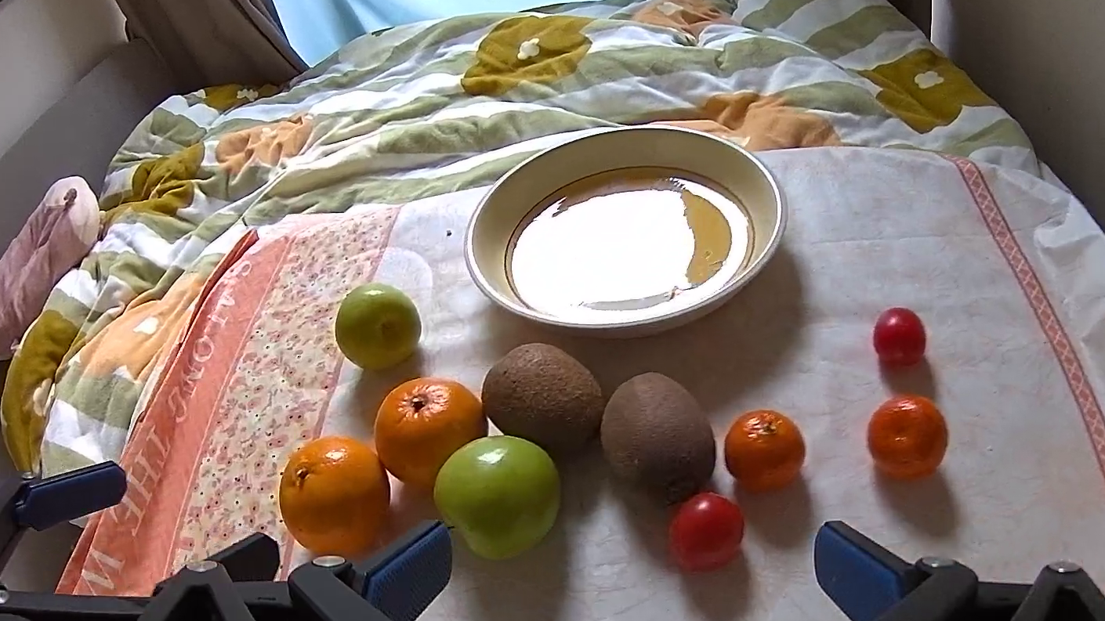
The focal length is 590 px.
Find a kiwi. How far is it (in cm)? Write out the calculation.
Position in the image: (657, 435)
Endpoints: (605, 408), (715, 463)
Apparent size = sqrt((715 - 605)^2 + (463 - 408)^2) = 123 px
Physical size ≈ 5.8 cm
Depth = focal length * physical size / apparent size = 590 * 5.8 / 123 = 27.8 cm
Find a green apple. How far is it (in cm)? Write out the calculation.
Position in the image: (495, 492)
Endpoints: (459, 448), (543, 537)
Apparent size = sqrt((543 - 459)^2 + (537 - 448)^2) = 122 px
Physical size ≈ 5.4 cm
Depth = focal length * physical size / apparent size = 590 * 5.4 / 122 = 26.1 cm
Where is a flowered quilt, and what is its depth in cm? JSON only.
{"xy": [787, 56], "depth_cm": 80.3}
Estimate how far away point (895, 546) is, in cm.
24.4
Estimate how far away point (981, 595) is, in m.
0.078
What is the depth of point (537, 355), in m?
0.289
